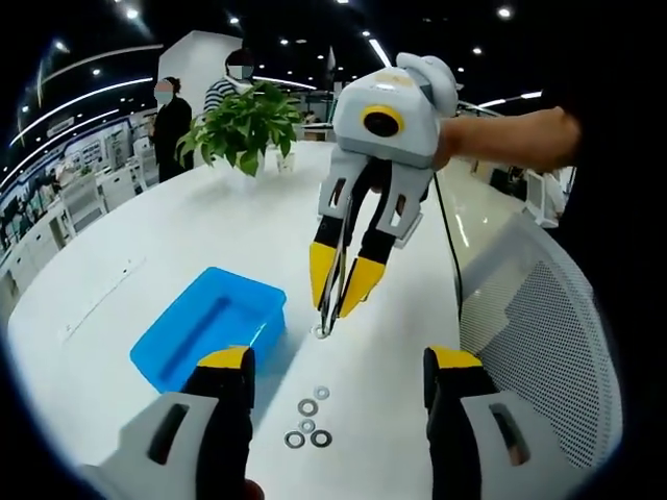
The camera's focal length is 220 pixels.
Distance of the washers @ column 309, row 407 from the lens (cm)? Number only.
Answer:
17.3
Guess how far the point at column 225, row 89 is from the lens. I need it in cm. Number only.
Answer:
98.5
Is the point at column 324, row 372 located more distant from the camera compared to the point at column 293, row 205?
Answer:
No
camera to the point at column 349, row 386 distance pls
I need it in cm. Number only.
Answer:
19.4
Please report the distance between the lens and the point at column 337, row 165. I need it in cm. Number only.
Answer:
17.1
Let me check the distance from the point at column 417, row 310 to the washers @ column 309, row 407. I need it in cm. Number only.
Answer:
19.0
